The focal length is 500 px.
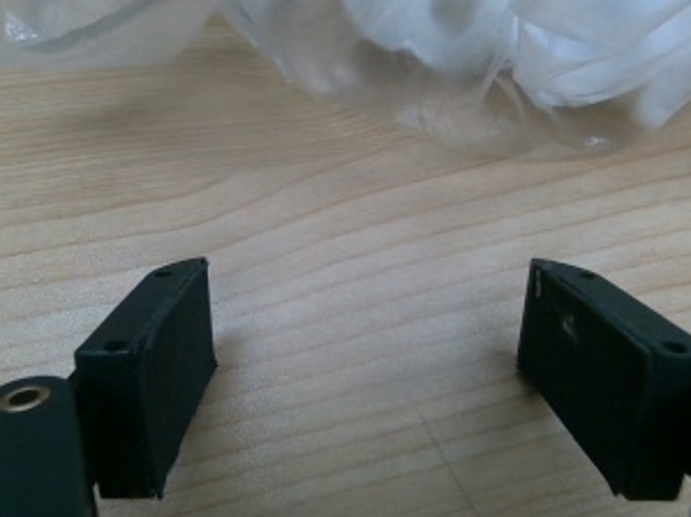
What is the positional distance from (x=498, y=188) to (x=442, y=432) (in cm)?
6.5

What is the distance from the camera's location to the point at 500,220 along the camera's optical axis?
0.419 ft

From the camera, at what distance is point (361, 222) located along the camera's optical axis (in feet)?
0.410

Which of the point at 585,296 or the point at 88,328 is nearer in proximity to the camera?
the point at 585,296

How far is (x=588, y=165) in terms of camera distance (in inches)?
5.44

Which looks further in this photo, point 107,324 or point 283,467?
point 283,467

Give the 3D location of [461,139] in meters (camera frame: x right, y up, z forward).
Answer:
(0.032, 0.033, 0.141)

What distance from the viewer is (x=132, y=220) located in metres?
0.122

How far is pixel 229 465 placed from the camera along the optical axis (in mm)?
95

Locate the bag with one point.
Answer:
(474, 58)

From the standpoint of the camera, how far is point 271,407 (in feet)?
0.331

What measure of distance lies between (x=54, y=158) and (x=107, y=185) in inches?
0.75

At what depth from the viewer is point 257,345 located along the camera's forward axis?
0.108m

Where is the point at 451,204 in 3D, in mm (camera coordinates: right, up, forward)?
(27, 14, 129)

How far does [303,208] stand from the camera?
12.6 cm

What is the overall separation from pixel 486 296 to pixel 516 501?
1.69 inches
